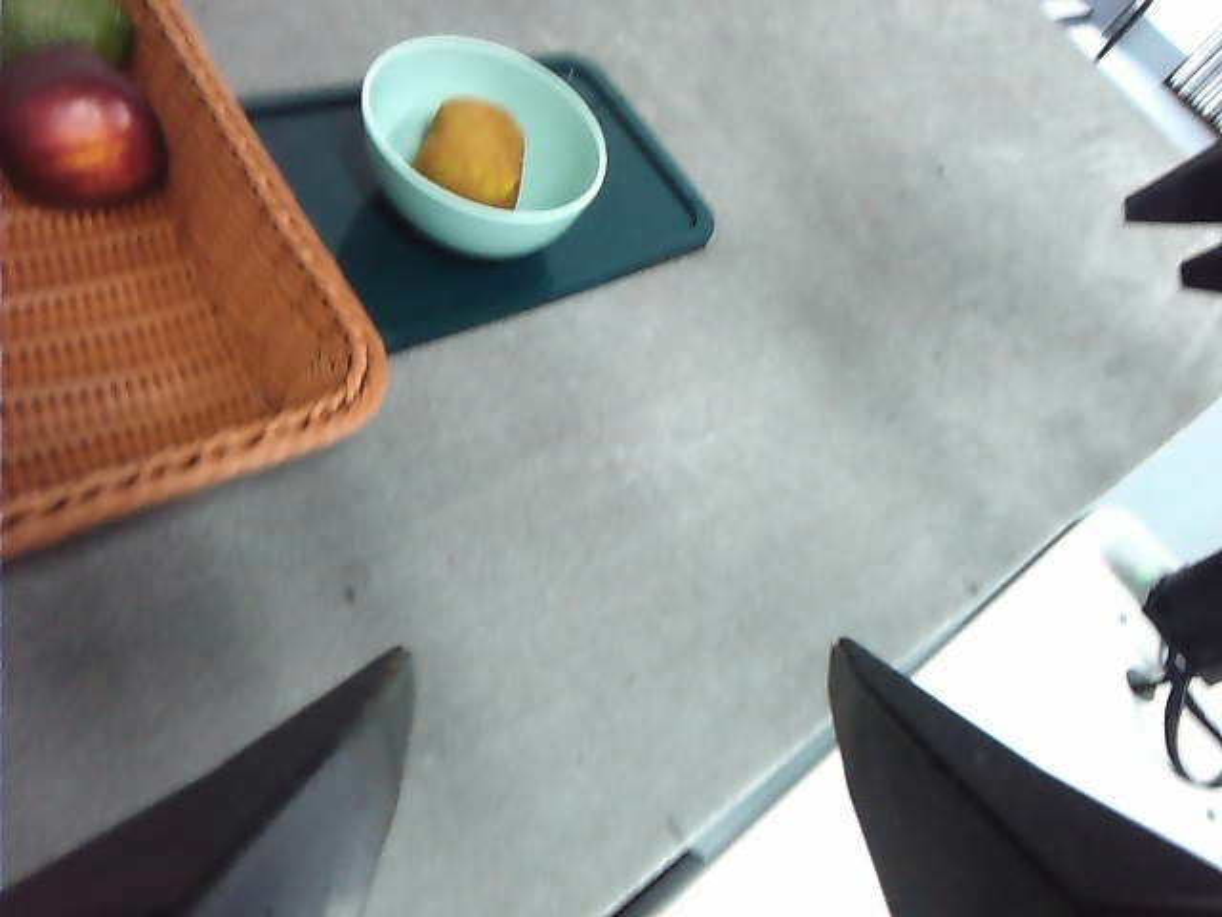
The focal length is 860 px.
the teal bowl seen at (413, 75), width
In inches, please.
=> ~4.9in
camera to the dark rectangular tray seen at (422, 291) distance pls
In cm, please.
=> ~43.4cm
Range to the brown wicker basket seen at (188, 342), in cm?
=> ~36.6cm
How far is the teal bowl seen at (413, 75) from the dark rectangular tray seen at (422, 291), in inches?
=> ~4.5in
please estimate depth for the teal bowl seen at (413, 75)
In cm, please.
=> ~44.9cm
